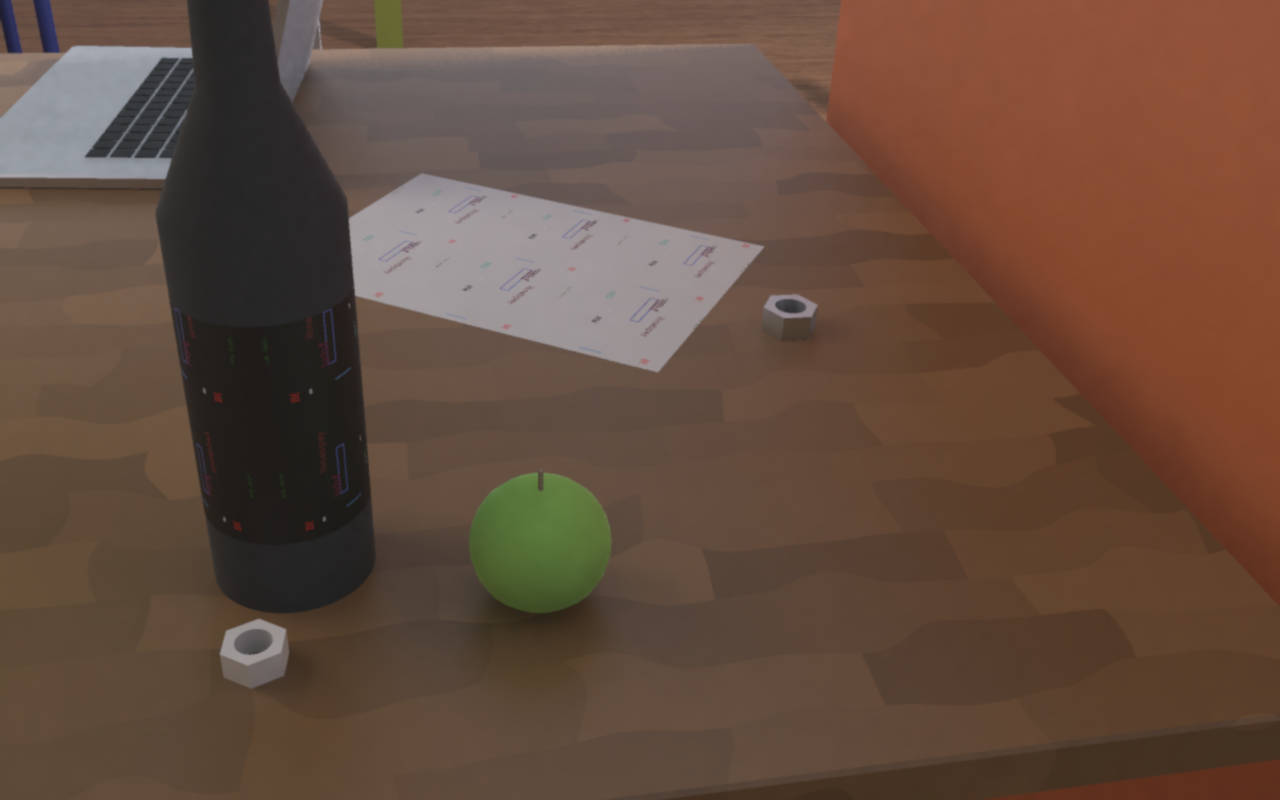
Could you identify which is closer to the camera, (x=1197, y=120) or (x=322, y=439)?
(x=322, y=439)

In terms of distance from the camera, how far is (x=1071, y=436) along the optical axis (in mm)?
752

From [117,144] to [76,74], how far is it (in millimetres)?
198

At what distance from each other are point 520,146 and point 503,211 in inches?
5.65

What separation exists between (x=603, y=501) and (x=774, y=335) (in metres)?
0.217

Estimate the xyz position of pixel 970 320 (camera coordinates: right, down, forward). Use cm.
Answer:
(22.5, -5.4, 87.2)

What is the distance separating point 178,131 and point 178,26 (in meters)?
2.814

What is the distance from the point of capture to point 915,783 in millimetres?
536

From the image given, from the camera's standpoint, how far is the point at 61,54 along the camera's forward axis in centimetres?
127.7

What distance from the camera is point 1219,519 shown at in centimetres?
82.9

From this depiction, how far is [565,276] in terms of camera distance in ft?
2.958

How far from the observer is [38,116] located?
1092 millimetres

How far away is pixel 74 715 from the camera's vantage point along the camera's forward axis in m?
0.531

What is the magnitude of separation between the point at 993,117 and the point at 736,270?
325 millimetres

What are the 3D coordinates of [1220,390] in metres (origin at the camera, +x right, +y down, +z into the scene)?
(0.372, -0.006, 0.819)

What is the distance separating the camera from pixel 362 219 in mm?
969

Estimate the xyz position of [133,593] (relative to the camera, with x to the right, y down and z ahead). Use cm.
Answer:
(-23.7, 9.0, 59.8)

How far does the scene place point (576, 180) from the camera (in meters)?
1.055

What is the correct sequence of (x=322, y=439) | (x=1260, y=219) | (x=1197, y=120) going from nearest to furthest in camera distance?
(x=322, y=439) → (x=1260, y=219) → (x=1197, y=120)

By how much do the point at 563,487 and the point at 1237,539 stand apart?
0.476 meters

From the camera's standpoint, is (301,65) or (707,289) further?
(301,65)

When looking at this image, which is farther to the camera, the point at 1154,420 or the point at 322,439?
the point at 1154,420

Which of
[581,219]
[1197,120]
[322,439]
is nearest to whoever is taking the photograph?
[322,439]
